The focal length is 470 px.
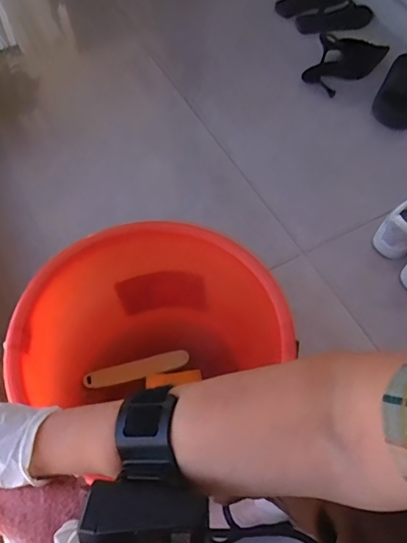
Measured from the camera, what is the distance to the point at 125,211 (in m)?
1.082

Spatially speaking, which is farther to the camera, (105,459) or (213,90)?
(213,90)

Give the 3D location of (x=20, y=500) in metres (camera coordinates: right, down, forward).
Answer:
(-0.116, 0.145, 0.296)

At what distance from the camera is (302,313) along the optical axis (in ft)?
3.198

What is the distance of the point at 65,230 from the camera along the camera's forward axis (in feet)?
3.525

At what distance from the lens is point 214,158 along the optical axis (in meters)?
1.081

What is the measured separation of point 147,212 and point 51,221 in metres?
0.215

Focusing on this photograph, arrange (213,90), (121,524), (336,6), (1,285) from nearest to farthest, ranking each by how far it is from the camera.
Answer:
(121,524) < (1,285) < (213,90) < (336,6)

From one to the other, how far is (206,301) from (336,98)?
72.9cm

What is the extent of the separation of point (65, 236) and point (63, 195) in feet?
0.304

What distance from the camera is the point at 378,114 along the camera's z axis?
3.794 ft

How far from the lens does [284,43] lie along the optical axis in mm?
1226

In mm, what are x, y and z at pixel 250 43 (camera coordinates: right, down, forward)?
(119, -574, 1240)

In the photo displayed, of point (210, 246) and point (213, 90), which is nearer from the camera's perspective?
point (210, 246)

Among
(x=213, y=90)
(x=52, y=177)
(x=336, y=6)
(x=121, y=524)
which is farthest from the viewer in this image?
(x=336, y=6)

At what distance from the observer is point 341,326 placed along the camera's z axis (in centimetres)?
92.7

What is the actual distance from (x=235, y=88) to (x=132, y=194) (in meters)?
0.379

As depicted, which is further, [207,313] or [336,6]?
[336,6]

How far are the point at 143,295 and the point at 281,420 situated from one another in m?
0.492

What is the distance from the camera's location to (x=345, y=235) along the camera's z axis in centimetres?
99.0

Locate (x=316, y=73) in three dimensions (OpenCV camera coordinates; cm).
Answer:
(28.2, -49.3, 120.9)

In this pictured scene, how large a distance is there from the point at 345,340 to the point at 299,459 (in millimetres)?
718

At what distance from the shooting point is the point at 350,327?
0.911 metres
